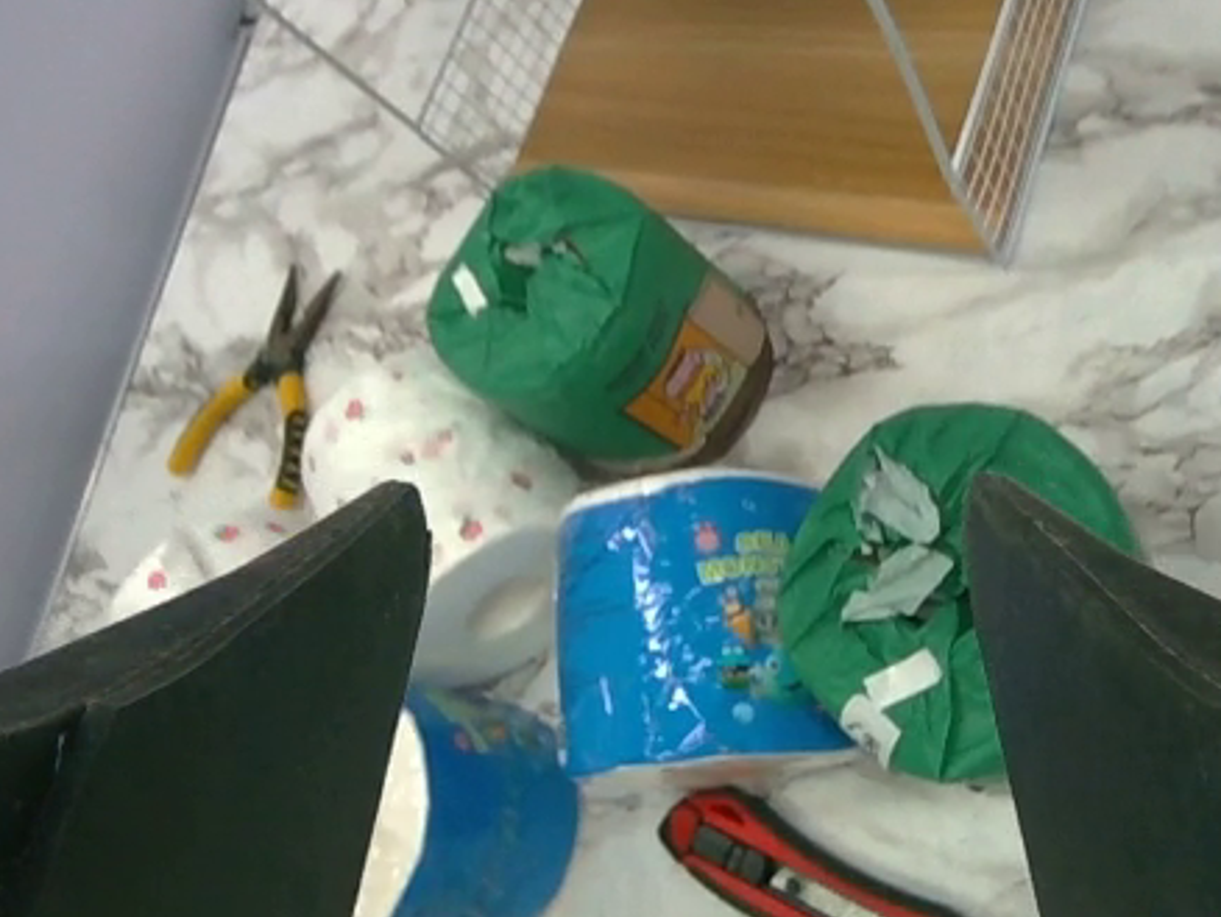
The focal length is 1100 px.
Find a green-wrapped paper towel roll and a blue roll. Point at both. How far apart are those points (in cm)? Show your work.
Green-wrapped paper towel roll: pixel (575, 313), depth ≈ 42.0 cm
Blue roll: pixel (500, 801), depth ≈ 43.3 cm
Offset in the image plane ≈ 19.6 cm
Depth offset = 43.3 - 42.0 = 1.3 cm
Distance = √(offset in the image plane² + depth offset²) = √(19.6² + 1.3²) = 19.6 cm
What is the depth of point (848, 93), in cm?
53.6
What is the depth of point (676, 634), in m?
0.374
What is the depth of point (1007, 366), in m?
0.467
